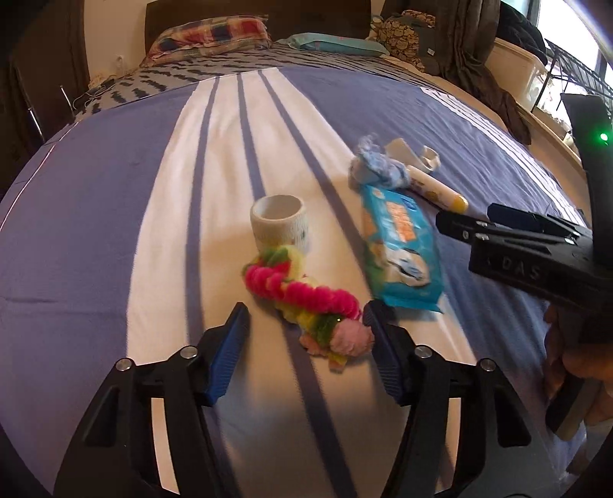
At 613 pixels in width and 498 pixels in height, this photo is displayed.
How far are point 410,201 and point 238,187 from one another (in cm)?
13.2

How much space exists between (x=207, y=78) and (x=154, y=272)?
0.598 m

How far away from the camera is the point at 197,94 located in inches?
13.55

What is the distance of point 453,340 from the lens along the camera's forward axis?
4.39 inches

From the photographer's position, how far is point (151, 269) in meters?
0.128

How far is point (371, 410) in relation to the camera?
9.1 centimetres

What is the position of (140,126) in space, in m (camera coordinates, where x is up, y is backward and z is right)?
(0.189, -0.265, -0.263)

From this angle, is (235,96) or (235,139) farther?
(235,96)

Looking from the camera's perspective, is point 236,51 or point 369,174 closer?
point 369,174

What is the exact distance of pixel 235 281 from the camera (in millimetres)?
130

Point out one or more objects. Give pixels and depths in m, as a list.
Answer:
- blue-white crumpled wad (377, 168): 0.157 m
- white tape roll (279, 224): 0.120 m
- blue snack packet (398, 252): 0.125 m

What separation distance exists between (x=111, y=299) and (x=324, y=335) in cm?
13.5

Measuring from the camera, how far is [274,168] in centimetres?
19.6

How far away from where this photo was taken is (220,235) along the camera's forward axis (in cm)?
14.9

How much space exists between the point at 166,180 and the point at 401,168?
207mm

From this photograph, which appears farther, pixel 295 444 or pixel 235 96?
pixel 235 96

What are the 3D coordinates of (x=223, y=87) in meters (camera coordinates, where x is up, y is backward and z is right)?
(0.314, -0.367, -0.165)

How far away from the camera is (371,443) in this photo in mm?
80
